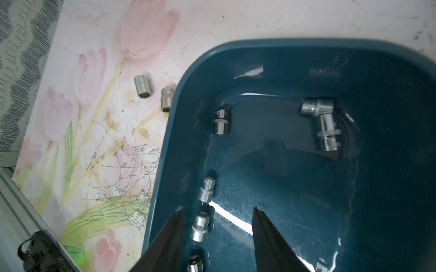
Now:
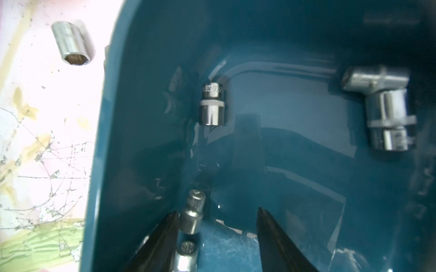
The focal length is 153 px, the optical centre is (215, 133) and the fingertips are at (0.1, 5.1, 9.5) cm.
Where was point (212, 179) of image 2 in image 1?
[219, 169]
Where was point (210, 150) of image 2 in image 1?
[219, 149]
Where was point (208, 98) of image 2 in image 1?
[218, 118]
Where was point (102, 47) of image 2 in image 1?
[159, 89]
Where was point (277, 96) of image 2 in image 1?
[261, 117]
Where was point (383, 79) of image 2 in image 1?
[319, 107]
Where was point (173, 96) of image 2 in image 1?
[198, 117]
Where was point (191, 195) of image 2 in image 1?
[205, 178]
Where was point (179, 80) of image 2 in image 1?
[201, 108]
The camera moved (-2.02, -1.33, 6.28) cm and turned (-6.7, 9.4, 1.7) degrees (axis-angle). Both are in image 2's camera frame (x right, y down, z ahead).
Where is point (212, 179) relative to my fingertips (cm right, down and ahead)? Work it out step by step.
In image 1: (219, 169)
Lens distortion: small
Without the rotation = (219, 169) rotated by (6.7, -9.4, -1.7) degrees = (195, 151)
Disparity in y = 151 - 179 = -28 px
Pixels from centre = 151 - 133 = 18 px
Depth = (focal length · move down - pixels from centre · move ahead) / disparity = (153 · (-1.33) - 18 · 6.28) / (-28) = (-203.49 - 113.04) / (-28) = -316.53 / (-28) = 11.3 cm
Right of the camera ≈ -0.3 cm
Down from the camera ≈ 3.2 cm
From the fingertips = (right, down, depth) - fingertips = (-0.3, 3.2, 11.3) - (0.1, 5.1, 9.5) = (-0.4, -1.9, 1.8) cm
Between the fingers? no
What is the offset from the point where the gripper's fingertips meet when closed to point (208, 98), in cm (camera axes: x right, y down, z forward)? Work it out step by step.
In image 1: (218, 118)
Lens distortion: small
Without the rotation = (218, 118) rotated by (6.7, -9.4, -1.7) degrees = (192, 100)
Disparity in x = 192 - 208 = -16 px
Pixels from centre = 192 - 215 = -23 px
Depth = (focal length · move right - pixels from centre · move ahead) / disparity = (153 · (-2.02) - (-23) · 6.28) / (-16) = (-309.06 - (-144.44)) / (-16) = -164.62 / (-16) = 10.3 cm
Right of the camera ≈ -0.5 cm
Down from the camera ≈ -2.2 cm
From the fingertips = (right, down, depth) - fingertips = (-0.5, -2.2, 10.3) - (0.1, 5.1, 9.5) = (-0.6, -7.3, 0.8) cm
Between the fingers? no
